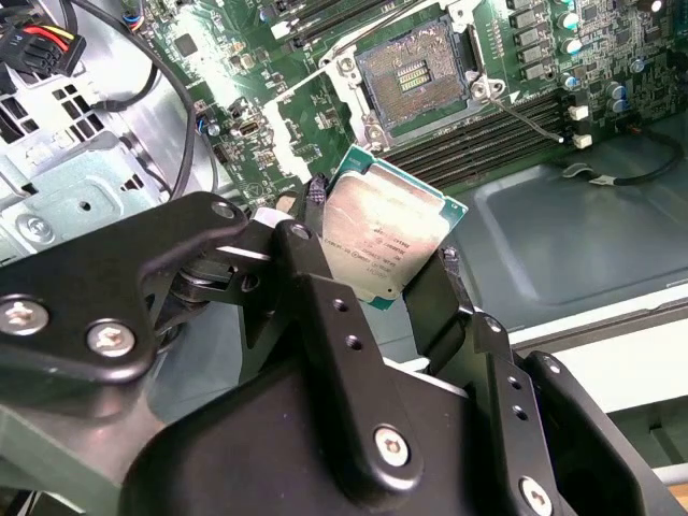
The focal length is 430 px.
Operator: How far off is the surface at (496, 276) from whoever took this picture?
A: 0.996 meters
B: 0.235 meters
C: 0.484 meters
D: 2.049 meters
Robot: B
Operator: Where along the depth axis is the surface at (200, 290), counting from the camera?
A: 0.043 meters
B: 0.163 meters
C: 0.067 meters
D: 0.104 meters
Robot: D
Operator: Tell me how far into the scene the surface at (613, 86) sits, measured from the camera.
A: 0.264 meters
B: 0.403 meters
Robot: A
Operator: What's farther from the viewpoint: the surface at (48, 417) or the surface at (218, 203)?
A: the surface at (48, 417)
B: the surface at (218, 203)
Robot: B
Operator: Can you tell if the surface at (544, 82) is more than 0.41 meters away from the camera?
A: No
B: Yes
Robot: A
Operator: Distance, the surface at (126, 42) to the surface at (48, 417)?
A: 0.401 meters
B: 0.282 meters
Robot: B
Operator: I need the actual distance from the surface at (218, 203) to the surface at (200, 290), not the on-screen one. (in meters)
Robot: 0.023 meters
